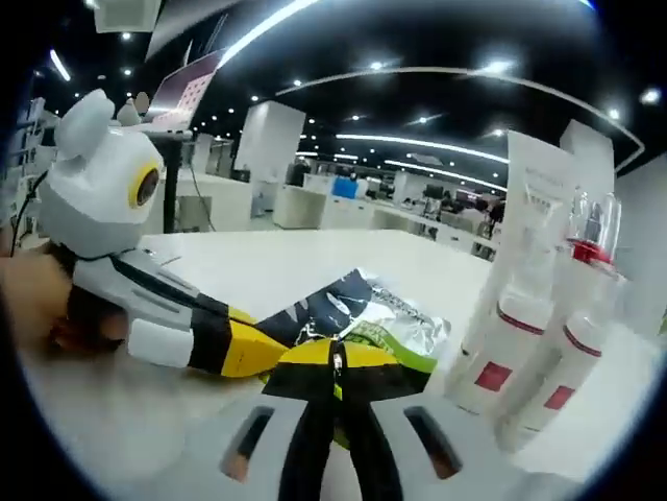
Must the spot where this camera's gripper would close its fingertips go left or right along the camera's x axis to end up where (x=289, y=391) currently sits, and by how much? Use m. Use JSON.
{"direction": "left", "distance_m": 0.029}

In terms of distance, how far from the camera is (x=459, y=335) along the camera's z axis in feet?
0.692

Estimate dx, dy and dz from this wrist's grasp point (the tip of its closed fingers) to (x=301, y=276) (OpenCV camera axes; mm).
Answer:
(-58, -16, 156)

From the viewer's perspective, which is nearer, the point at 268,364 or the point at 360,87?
the point at 268,364

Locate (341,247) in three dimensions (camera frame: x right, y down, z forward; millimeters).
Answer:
(7, 5, 456)

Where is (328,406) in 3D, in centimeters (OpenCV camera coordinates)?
(-0.3, 5.6, 6.2)

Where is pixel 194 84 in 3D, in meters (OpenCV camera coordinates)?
(-0.336, -0.379, 0.328)

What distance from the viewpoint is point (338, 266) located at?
34.7 cm

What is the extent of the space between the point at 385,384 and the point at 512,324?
6.1 centimetres

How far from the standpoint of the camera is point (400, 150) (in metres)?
4.490

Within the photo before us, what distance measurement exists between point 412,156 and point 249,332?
16.783 feet

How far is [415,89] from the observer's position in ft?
8.604

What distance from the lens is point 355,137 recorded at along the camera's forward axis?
454.4cm

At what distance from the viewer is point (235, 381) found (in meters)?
0.103

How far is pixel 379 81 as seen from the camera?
271.4cm

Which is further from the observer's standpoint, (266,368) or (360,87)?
(360,87)

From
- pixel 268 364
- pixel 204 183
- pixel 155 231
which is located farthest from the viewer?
pixel 204 183

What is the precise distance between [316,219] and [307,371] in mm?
3283

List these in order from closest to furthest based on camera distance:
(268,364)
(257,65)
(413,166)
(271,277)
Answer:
(268,364), (271,277), (257,65), (413,166)

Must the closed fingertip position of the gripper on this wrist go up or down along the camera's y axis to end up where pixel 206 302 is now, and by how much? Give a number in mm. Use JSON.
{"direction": "up", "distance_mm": 23}

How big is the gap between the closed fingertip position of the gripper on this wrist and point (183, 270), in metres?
0.194

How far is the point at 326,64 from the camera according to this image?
2469 millimetres

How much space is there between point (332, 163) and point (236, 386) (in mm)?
4904

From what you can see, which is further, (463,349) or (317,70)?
(317,70)

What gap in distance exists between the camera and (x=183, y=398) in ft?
0.252

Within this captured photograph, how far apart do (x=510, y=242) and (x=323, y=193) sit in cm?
295.7

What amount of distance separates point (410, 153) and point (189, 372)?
16.893 feet
